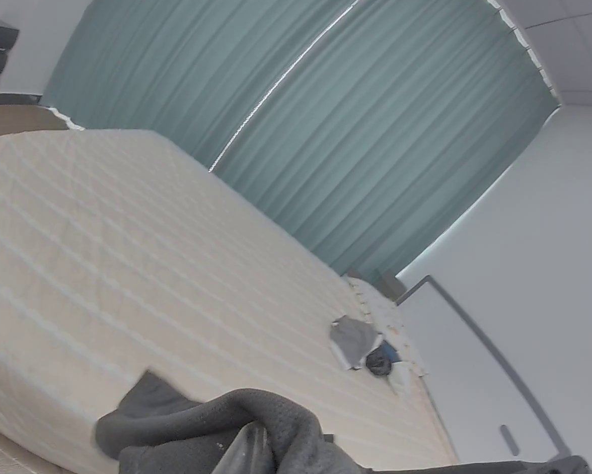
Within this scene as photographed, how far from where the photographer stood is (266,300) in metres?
0.776

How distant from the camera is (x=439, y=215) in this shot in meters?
2.044

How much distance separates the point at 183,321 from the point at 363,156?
174.2 centimetres

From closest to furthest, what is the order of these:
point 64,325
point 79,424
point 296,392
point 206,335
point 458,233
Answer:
1. point 79,424
2. point 64,325
3. point 206,335
4. point 296,392
5. point 458,233

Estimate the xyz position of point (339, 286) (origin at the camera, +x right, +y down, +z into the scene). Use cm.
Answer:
(26.4, 29.0, 154.8)

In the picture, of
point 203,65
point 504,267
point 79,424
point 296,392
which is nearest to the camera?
point 79,424

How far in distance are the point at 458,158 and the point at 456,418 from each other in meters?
1.797

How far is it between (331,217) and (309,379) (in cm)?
151.4

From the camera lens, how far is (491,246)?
5.159 ft

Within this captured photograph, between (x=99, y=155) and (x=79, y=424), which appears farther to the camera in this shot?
(x=99, y=155)

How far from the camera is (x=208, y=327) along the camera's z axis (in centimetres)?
50.3

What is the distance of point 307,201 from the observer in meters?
1.966

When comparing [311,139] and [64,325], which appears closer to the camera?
[64,325]

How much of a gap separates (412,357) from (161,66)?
2461mm

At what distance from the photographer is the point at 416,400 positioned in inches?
41.41

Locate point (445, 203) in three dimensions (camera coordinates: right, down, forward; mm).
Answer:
(1208, -308, 2010)

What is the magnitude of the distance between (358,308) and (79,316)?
4.601 ft

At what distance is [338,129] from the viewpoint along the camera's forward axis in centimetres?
180.7

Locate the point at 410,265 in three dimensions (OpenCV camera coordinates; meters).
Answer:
(0.969, 0.213, 2.139)

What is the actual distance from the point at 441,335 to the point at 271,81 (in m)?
1.932

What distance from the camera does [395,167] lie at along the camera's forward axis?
1.907 metres

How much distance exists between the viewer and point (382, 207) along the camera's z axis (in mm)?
2007

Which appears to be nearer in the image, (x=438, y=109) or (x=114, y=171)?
(x=114, y=171)
